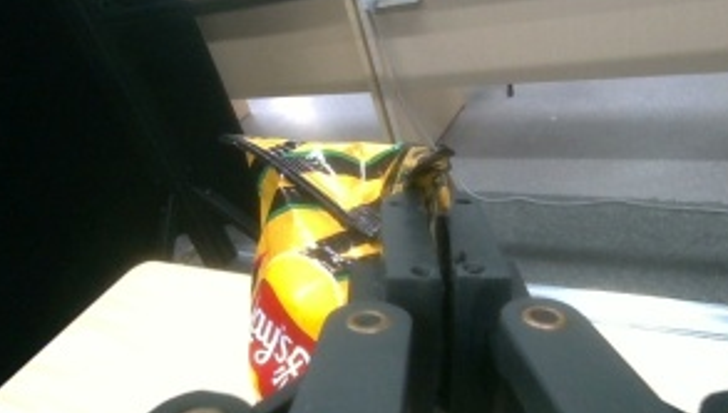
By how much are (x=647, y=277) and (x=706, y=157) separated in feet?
1.665

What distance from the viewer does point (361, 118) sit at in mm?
2255

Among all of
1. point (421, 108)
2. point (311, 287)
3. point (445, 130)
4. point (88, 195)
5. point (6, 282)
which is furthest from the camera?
point (445, 130)

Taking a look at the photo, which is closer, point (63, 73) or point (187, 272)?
point (187, 272)

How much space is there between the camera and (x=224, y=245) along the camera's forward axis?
161.3cm

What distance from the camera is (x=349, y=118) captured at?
2.287 metres

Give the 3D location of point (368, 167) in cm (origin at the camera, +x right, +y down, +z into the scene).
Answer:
(0.2, -1.2, 16.2)

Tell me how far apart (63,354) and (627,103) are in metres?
1.850

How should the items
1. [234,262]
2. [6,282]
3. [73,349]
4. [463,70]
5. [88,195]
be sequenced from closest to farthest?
[73,349], [6,282], [88,195], [463,70], [234,262]

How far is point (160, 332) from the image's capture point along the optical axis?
51.6 cm

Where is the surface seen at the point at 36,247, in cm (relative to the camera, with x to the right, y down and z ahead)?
(-75.4, 9.4, 125.9)

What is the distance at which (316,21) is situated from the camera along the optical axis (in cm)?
158.9

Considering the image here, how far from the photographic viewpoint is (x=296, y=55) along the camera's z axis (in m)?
1.706

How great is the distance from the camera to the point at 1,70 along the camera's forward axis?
117.9 cm

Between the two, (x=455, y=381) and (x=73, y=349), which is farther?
(x=73, y=349)

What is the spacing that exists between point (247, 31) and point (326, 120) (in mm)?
673

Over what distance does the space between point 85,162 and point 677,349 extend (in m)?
1.356

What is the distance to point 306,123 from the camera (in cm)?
238.4

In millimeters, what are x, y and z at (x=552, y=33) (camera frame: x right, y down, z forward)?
(474, -433, 1333)

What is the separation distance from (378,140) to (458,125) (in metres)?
0.307

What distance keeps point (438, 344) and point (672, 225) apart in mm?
1467

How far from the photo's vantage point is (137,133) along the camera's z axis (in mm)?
1395

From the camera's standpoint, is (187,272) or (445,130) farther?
(445,130)
